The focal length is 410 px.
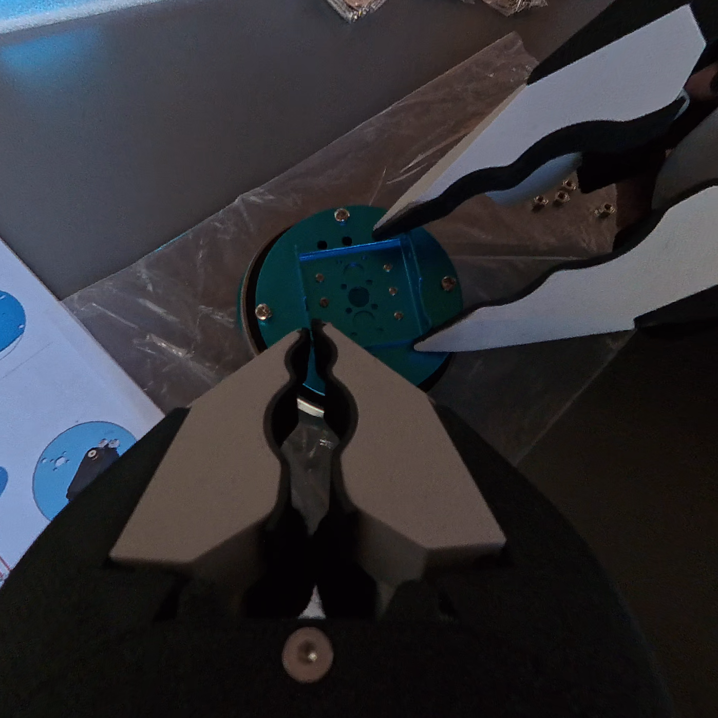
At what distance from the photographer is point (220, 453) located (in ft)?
0.262

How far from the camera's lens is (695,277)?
0.405 feet

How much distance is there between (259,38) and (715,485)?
0.325 m

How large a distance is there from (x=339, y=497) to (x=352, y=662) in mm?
31

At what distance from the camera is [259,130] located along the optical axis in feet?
0.717

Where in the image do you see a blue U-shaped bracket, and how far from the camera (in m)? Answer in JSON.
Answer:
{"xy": [357, 296], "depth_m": 0.165}

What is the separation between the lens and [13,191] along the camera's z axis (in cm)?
17.9

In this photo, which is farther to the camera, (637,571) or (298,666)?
(637,571)

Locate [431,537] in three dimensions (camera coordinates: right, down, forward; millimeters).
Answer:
(11, 29, 68)

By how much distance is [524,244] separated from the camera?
222 mm

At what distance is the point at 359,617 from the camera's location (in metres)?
0.147

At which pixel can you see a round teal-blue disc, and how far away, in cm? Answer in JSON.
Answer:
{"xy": [283, 269], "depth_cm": 16.4}

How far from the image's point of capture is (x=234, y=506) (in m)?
0.070

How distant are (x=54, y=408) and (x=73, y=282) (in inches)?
2.24

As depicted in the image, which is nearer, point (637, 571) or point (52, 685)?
point (52, 685)

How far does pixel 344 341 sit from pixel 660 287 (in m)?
0.089

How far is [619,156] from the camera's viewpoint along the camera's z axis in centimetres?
15.6

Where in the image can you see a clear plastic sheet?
(170, 318)

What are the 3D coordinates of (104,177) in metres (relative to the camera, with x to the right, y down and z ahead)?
(-0.126, -0.088, 0.191)
